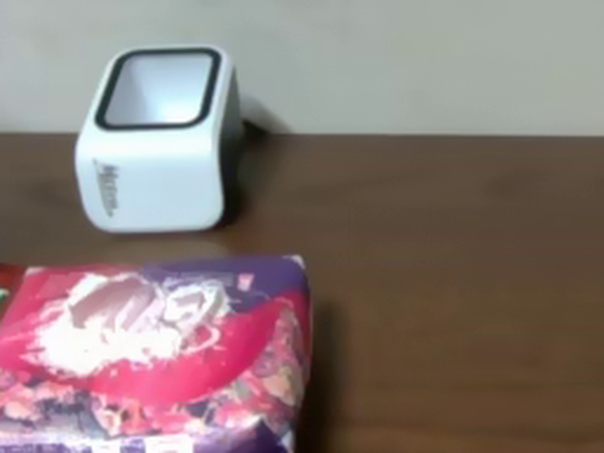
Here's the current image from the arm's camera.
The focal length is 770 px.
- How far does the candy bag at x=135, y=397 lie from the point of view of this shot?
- about 28.6 cm
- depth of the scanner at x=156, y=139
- about 48.2 cm
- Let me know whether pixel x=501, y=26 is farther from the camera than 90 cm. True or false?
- false
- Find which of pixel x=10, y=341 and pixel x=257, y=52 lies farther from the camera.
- pixel x=257, y=52
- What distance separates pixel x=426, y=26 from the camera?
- about 56.3 cm
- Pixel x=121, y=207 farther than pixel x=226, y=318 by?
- about 19.2 cm
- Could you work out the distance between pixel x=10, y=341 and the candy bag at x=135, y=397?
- about 6.9 cm
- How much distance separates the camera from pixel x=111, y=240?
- about 50.9 cm
